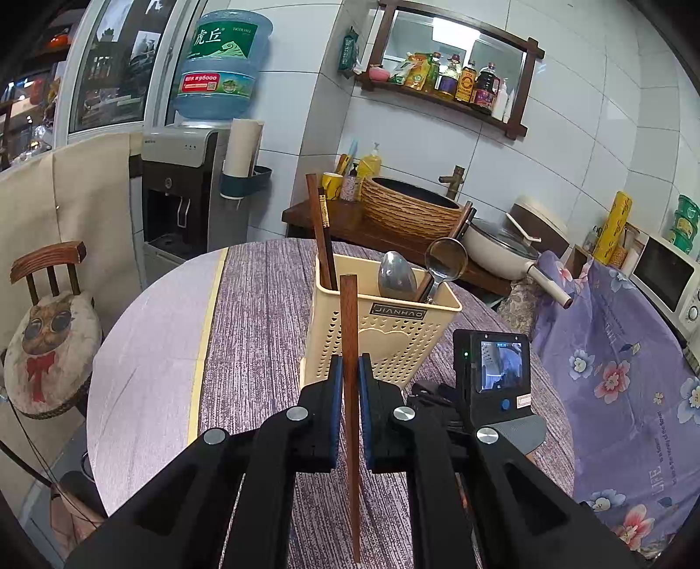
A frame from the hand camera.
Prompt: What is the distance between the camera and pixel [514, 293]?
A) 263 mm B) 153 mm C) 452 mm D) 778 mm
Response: D

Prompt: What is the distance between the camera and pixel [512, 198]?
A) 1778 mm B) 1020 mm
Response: B

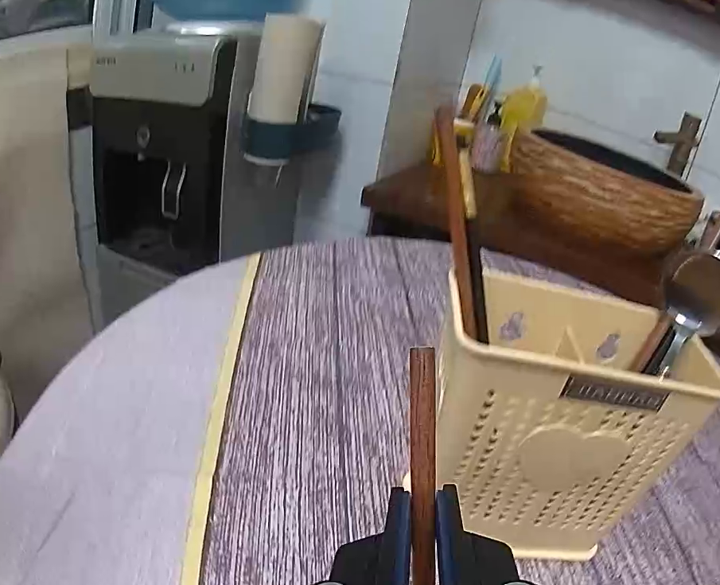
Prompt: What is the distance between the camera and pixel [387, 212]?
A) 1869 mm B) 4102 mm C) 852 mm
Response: C

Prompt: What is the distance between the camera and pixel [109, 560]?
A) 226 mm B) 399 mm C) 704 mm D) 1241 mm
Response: A

